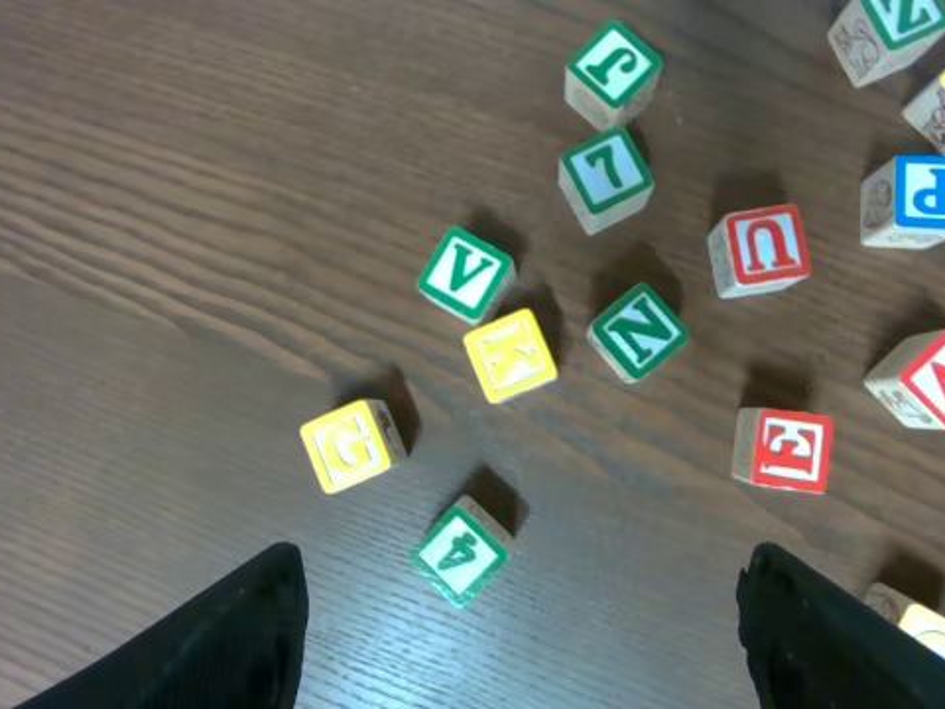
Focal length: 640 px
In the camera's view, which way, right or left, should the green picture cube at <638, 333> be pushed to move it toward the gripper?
left
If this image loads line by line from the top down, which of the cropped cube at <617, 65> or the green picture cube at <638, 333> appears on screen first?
the cropped cube
